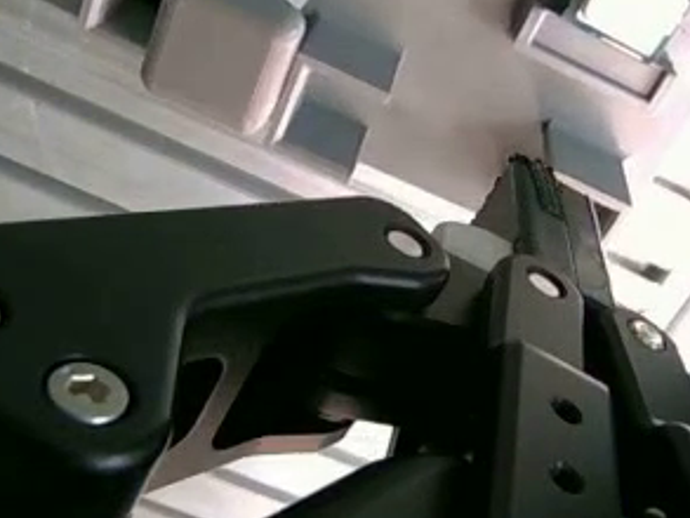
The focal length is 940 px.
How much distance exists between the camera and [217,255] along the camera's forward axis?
9.9 cm

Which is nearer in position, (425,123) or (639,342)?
(639,342)

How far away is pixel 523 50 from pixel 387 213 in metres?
0.224

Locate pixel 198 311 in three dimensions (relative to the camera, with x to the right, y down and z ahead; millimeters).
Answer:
(-14, 5, 92)

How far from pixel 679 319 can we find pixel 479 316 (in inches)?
11.97

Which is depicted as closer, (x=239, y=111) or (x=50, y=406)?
(x=50, y=406)

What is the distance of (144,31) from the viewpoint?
1.077ft

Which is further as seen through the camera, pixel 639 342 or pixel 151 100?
pixel 151 100

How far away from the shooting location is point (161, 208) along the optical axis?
0.407m

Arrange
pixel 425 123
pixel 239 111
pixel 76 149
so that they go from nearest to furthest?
pixel 239 111 → pixel 425 123 → pixel 76 149

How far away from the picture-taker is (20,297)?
8.4 cm

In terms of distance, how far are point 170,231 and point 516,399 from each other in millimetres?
40

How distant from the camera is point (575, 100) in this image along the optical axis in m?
0.345

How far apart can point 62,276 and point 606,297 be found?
76 mm

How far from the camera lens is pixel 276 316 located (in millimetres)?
101

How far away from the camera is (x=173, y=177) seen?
397 mm

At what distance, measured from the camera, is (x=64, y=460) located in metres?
0.072

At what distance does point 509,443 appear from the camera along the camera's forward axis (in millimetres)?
85

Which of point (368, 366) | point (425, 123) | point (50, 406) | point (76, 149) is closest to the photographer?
point (50, 406)

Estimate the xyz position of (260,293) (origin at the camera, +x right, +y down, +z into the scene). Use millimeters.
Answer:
(-8, 4, 97)

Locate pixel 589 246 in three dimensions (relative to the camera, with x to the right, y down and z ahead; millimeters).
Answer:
(40, -2, 148)

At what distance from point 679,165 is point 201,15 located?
22.4cm
